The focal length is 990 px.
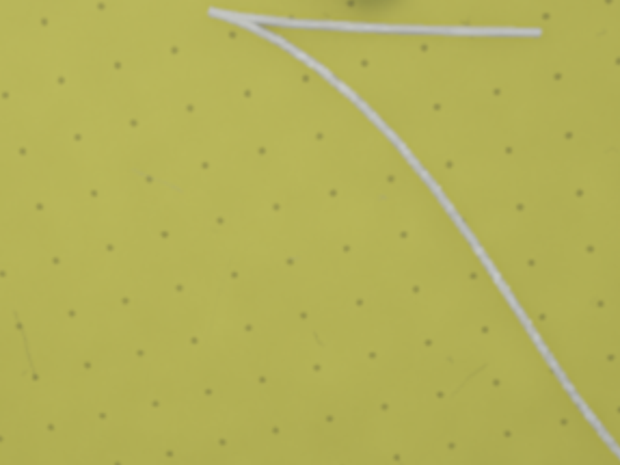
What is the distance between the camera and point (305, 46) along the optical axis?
0.353 m

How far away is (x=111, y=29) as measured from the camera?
35.0 centimetres

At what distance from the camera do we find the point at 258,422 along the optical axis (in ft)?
1.263

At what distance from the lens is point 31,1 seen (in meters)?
0.346

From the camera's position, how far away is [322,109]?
14.12 inches

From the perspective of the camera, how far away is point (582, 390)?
1.265ft

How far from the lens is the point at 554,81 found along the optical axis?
359mm

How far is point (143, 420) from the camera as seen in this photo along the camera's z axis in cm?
38.3
